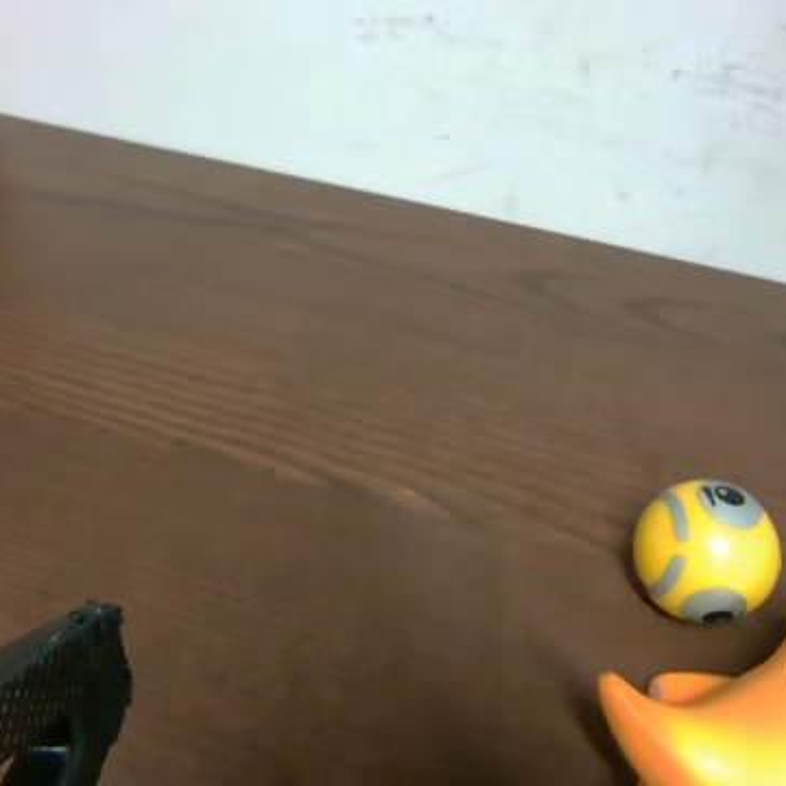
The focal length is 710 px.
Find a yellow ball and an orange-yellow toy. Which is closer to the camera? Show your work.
Yellow ball: pixel (704, 533), depth ≈ 27.3 cm
Orange-yellow toy: pixel (719, 730), depth ≈ 20.3 cm
Compare the depths: 20.3 < 27.3
Closer to the camera: orange-yellow toy
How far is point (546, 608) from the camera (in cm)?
29.9
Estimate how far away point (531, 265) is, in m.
0.558
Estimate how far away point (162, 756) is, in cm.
23.0
